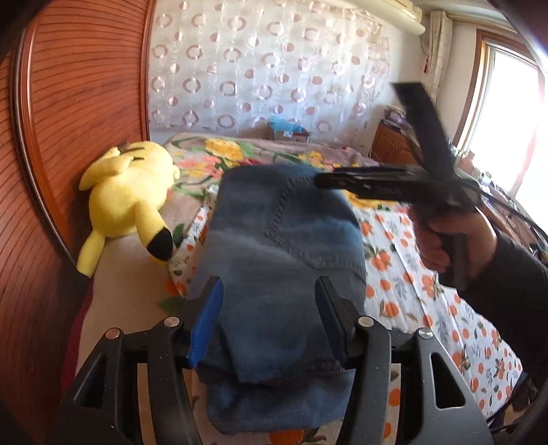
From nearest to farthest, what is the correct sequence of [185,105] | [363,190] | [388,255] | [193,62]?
1. [363,190]
2. [388,255]
3. [193,62]
4. [185,105]

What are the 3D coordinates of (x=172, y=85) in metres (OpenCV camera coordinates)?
(-0.825, -1.251, 1.361)

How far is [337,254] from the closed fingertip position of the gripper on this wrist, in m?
0.084

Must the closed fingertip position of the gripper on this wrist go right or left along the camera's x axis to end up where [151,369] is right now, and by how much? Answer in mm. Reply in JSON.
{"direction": "left", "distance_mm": 38}

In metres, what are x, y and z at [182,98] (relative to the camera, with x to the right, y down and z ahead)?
(-0.750, -1.152, 1.470)

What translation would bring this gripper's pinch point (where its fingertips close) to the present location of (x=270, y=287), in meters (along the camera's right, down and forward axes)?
(0.001, 0.008, 0.028)

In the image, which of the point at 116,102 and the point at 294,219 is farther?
the point at 116,102

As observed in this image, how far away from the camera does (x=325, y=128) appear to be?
1819mm

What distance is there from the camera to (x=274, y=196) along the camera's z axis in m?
0.228

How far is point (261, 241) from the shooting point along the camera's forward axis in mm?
200

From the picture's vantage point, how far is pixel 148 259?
0.439 meters

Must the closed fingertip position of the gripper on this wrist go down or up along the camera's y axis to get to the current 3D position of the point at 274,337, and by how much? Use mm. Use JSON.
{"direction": "down", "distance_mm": 37}

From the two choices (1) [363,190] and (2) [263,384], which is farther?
(1) [363,190]

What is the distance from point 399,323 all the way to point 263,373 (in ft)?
0.587

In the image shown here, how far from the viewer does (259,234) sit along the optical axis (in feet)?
0.675

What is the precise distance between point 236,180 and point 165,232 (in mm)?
230

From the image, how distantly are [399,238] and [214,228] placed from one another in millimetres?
297

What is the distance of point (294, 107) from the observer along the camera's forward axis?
1689mm

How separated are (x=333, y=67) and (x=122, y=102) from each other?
5.637ft

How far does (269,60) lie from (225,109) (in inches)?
23.34

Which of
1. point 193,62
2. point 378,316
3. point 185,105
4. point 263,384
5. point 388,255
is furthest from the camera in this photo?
point 185,105

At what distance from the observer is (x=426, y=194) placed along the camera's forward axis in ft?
0.413

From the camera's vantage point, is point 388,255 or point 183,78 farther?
point 183,78

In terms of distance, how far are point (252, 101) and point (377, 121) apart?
4.264 feet

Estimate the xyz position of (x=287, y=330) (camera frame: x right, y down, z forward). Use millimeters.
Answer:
(12, 68, 134)

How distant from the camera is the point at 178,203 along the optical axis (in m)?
0.585

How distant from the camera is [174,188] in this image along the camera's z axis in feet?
2.077
